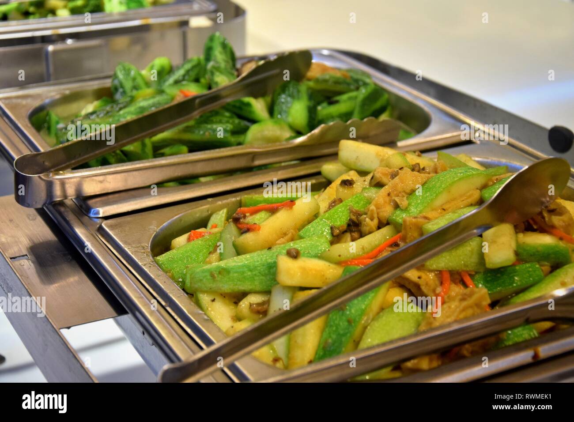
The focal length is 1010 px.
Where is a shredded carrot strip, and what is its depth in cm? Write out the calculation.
Location: (371, 254)
Endpoints: (342, 265), (400, 238)
Size in pixels = √((400 − 342)² + (265 − 238)²) = 64 px
Actual size ≈ 3.6 cm
Distance = focal length × actual size ÷ size in pixels = 1010 × 3.6 ÷ 64 = 56.8 cm
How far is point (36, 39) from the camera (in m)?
0.957
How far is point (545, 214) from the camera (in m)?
0.586
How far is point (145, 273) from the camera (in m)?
0.573
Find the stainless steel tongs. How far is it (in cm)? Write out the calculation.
Location: (143, 173)
Endpoints: (16, 179), (395, 122)
Size in pixels = √((395 − 16)² + (179 − 122)²) = 383 px
Actual size ≈ 25.9 cm
Distance = focal length × actual size ÷ size in pixels = 1010 × 25.9 ÷ 383 = 68.3 cm
